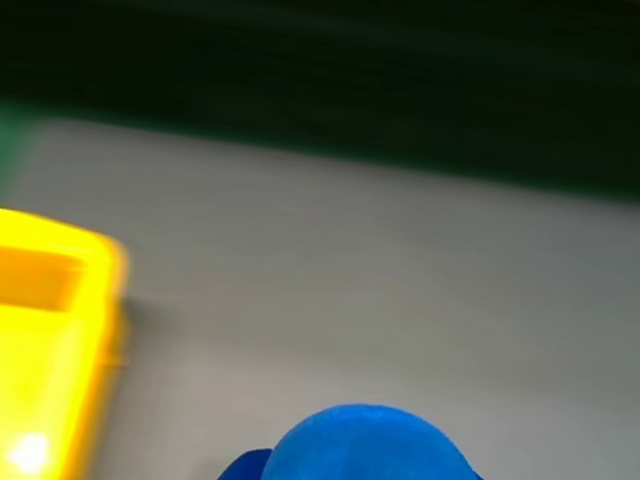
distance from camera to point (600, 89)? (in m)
0.333 m
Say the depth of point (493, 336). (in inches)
8.8 in
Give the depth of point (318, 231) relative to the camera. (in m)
0.242 m
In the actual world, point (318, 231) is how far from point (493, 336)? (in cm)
10.0 cm
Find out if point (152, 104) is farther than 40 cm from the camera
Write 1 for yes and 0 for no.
0
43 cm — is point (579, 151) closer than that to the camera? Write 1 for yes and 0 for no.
1
